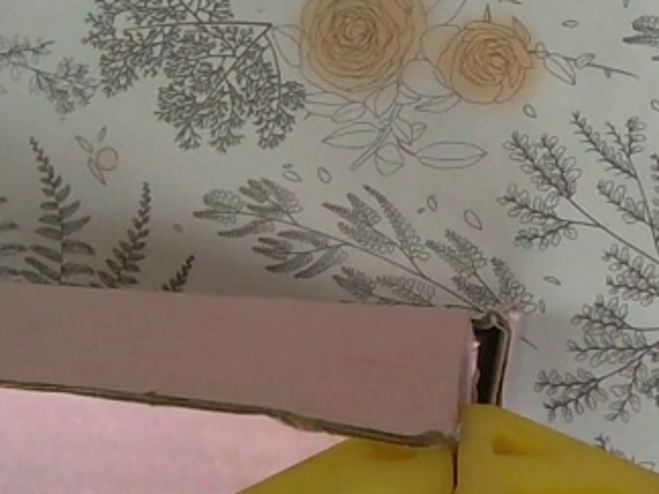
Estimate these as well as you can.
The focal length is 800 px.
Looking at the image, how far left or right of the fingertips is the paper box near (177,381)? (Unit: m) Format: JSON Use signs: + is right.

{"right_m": -0.036}

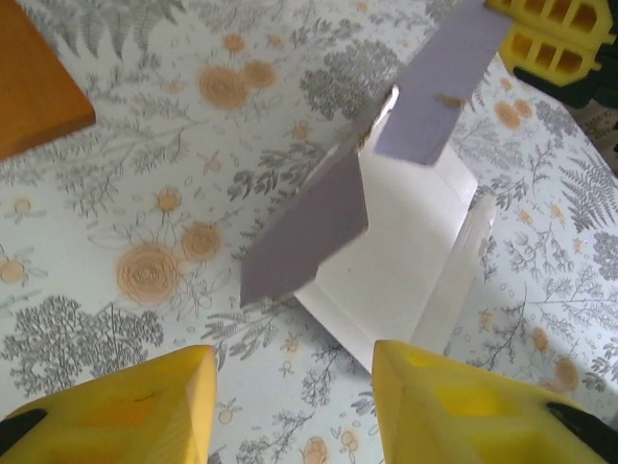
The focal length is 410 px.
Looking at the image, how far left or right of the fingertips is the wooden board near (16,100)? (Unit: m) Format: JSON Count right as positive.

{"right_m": -0.179}

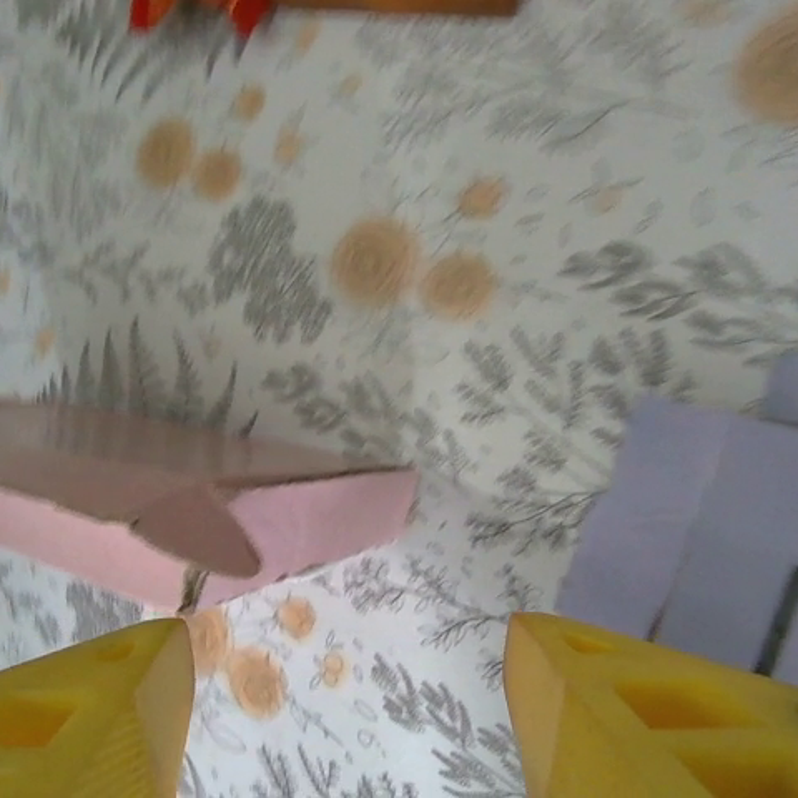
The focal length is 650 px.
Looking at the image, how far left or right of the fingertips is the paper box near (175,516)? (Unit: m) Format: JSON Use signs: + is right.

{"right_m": -0.037}

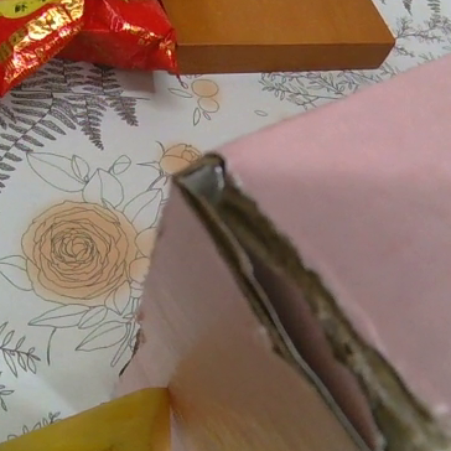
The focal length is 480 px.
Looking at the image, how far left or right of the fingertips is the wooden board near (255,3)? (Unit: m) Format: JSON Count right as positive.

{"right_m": 0.023}

